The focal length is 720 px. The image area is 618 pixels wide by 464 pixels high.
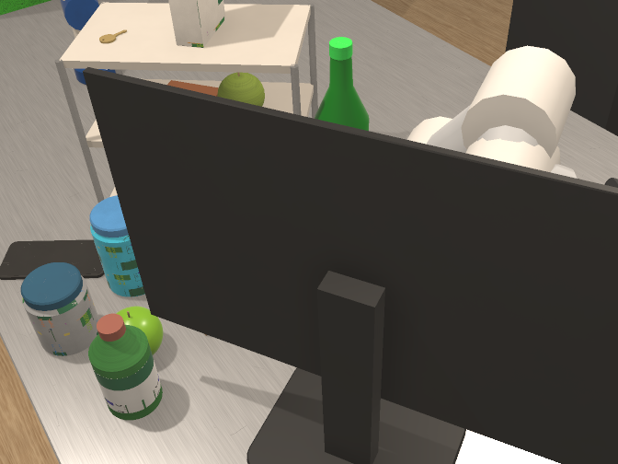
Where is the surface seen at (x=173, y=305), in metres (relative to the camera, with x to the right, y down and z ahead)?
(-0.153, 0.083, 0.818)

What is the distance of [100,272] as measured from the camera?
105.6 cm

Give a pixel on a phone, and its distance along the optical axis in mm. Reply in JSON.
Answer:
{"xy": [48, 252], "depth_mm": 1091}

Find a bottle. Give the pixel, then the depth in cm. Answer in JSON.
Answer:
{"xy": [125, 368], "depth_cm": 81.4}

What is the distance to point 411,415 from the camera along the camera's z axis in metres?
0.855

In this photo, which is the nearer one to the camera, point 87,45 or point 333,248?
point 333,248

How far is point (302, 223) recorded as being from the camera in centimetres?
63.6

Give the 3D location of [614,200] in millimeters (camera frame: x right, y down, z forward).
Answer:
(204, -21, 486)

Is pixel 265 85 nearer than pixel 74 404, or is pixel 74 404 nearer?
pixel 74 404

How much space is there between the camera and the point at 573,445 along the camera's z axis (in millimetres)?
666

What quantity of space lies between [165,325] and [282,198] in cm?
42.9

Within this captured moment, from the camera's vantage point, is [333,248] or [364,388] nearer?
[333,248]

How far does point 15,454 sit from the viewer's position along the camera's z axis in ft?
5.796

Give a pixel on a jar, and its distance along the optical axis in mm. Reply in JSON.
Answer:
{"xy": [60, 308], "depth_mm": 897}

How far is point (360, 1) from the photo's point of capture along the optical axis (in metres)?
1.700

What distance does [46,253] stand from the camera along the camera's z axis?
1090 millimetres

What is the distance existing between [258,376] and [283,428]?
91 millimetres

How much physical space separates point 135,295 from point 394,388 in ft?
1.451

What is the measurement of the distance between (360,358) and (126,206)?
28.0 centimetres

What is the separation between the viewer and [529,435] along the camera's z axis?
686 mm
